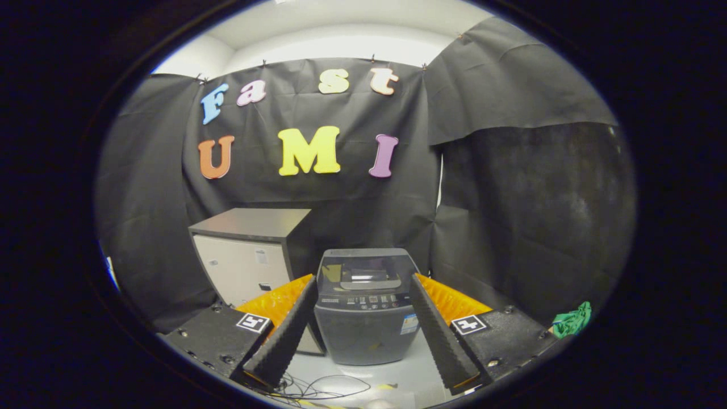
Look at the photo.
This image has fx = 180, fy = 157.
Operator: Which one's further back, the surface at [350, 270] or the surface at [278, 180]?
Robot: The surface at [278, 180] is further.
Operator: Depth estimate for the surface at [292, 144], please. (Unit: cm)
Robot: The camera is 90.1 cm from the surface at [292, 144].
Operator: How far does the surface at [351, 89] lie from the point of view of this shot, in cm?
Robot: Estimated at 88.6 cm.
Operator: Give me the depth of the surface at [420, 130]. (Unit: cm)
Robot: 101.0 cm.
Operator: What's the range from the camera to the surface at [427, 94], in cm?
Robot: 89.1 cm or so.
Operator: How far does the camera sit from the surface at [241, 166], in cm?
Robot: 87.6 cm or so.
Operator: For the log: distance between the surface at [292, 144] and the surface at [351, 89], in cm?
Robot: It's about 53.2 cm.
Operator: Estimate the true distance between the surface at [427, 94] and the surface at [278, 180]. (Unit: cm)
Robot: 109.7 cm or so.
